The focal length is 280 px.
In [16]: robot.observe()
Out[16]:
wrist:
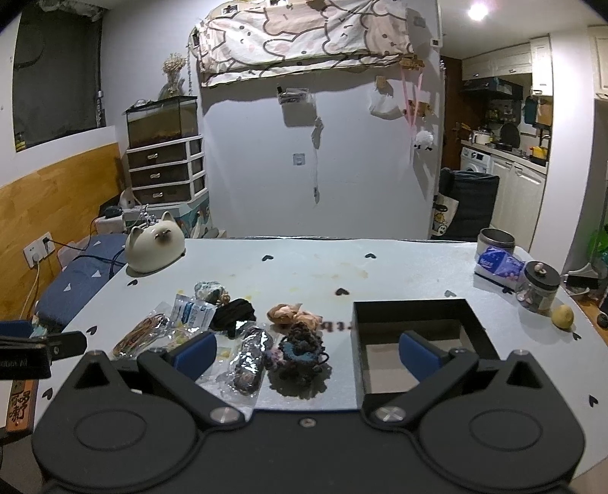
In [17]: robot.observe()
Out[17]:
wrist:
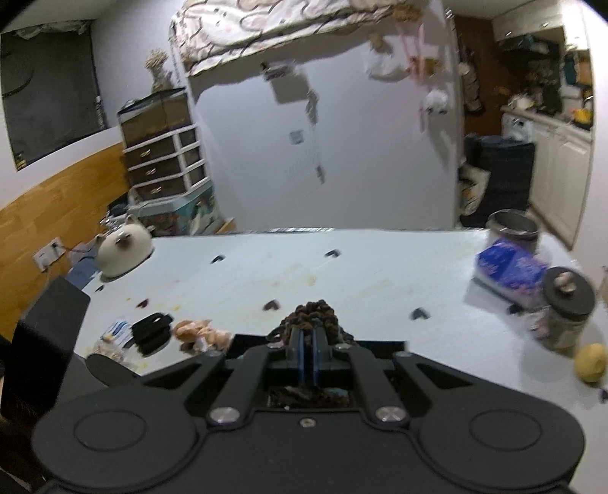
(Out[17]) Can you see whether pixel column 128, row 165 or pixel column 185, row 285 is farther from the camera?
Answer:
Pixel column 128, row 165 sits farther back.
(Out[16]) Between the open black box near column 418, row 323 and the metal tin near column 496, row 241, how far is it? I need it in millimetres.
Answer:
That's roughly 391 millimetres.
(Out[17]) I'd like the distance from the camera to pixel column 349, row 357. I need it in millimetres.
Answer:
It's roughly 91 millimetres from the lens.
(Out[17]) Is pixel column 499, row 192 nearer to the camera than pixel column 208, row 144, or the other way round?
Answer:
Pixel column 499, row 192 is closest.
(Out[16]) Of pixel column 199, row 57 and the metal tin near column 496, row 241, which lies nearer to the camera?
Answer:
That would be the metal tin near column 496, row 241.
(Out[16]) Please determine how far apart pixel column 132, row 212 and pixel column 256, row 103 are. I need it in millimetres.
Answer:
Around 762 millimetres, point to point.
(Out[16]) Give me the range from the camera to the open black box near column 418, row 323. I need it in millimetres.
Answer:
Around 441 millimetres.
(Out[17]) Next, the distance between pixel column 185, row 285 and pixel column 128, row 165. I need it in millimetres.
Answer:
I get 951 millimetres.
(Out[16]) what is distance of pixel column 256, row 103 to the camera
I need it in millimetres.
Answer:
It's 1127 millimetres away.
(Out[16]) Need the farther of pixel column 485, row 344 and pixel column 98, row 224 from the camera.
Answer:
Pixel column 98, row 224 is further.
